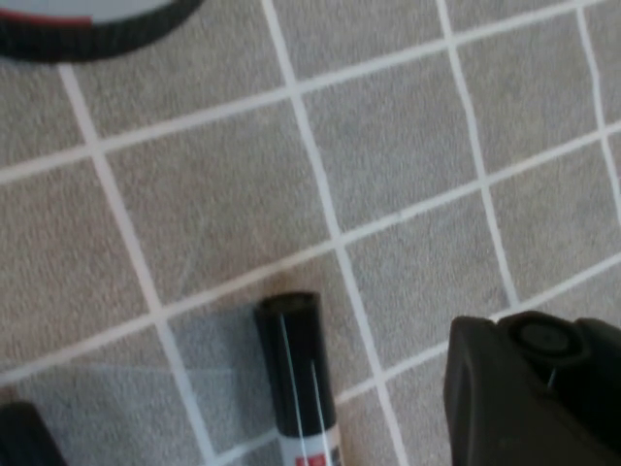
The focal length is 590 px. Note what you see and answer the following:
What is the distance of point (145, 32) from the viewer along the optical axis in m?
0.12

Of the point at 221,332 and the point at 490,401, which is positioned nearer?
the point at 490,401

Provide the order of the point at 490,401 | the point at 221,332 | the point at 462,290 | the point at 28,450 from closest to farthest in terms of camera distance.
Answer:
the point at 490,401
the point at 28,450
the point at 221,332
the point at 462,290

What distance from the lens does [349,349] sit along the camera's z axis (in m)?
0.15

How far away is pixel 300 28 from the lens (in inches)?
5.62

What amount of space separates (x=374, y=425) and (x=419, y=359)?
21 mm

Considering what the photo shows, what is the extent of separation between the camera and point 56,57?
119mm

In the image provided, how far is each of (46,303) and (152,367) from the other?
0.03 metres

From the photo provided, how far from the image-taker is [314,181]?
0.15 metres

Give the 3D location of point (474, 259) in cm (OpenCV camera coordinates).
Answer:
(4.8, 0.5, 16.5)

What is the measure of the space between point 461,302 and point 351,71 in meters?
0.07

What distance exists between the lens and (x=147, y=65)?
13.0 centimetres

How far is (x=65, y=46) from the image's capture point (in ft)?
0.38

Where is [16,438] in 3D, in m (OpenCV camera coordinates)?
(-0.055, 0.038, 0.114)

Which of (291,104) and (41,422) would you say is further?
(291,104)

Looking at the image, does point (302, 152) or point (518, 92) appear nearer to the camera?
point (302, 152)

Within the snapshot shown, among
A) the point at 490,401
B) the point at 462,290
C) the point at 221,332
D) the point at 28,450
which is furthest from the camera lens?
the point at 462,290

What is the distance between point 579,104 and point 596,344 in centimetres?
10.1

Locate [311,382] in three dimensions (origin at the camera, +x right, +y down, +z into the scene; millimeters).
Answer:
(2, 32, 133)

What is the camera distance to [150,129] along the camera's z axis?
0.13 metres

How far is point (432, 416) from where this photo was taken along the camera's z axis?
0.534 feet

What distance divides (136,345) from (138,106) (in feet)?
0.17

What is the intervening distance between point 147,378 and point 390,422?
0.07 meters
